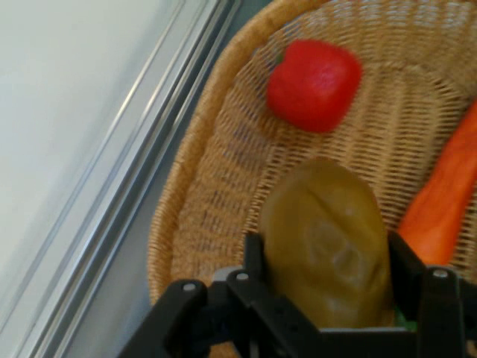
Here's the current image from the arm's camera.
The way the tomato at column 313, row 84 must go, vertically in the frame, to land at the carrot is down.
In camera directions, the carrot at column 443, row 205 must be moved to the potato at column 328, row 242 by 10.8 cm left, 0.3 cm down and 15.3 cm back.
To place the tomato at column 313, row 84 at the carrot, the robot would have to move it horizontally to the right in the image.
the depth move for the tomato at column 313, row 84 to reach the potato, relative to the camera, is closer
